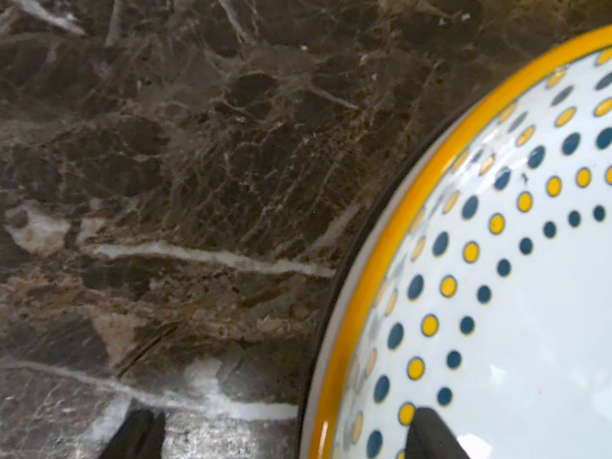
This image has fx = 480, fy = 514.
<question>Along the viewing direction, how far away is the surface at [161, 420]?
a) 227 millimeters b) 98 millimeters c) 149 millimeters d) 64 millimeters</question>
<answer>c</answer>
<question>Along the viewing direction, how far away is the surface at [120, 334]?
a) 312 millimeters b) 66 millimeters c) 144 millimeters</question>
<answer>c</answer>
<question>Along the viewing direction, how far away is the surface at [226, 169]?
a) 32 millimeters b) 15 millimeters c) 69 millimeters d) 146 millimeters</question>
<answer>d</answer>
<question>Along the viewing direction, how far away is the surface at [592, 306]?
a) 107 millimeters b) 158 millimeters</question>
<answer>b</answer>
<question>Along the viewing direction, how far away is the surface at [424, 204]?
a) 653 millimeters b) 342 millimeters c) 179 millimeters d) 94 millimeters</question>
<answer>d</answer>
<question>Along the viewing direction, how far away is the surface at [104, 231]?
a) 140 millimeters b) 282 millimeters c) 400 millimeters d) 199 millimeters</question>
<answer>a</answer>
